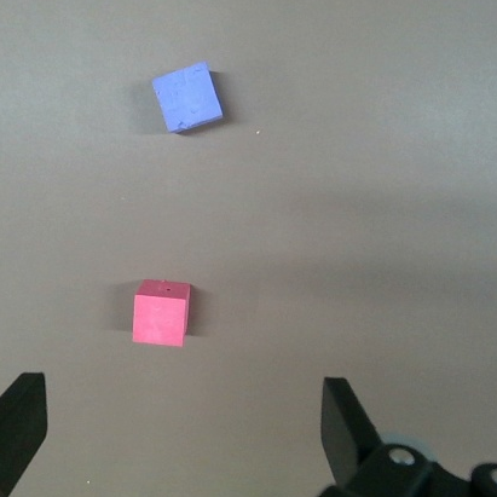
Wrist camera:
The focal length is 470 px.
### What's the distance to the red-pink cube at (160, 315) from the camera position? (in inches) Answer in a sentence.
Looking through the camera, the red-pink cube at (160, 315) is about 21.3 inches away.

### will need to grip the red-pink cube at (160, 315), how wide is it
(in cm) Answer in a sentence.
From the image, the width of the red-pink cube at (160, 315) is estimated at 6.0 centimetres.

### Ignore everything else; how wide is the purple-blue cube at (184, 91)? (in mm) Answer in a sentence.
The width across the purple-blue cube at (184, 91) works out to 59 millimetres.

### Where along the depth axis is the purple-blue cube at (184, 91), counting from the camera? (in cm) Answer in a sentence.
Looking through the camera, the purple-blue cube at (184, 91) is about 49.7 centimetres away.

